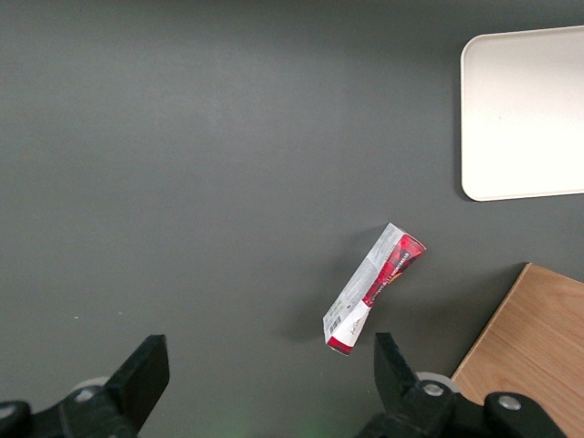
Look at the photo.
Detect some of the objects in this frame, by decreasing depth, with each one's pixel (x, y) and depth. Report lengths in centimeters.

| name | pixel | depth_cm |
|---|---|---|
| white tray | [522, 93] | 57.9 |
| brown wooden board | [532, 346] | 53.2 |
| red and white box | [395, 250] | 52.2 |

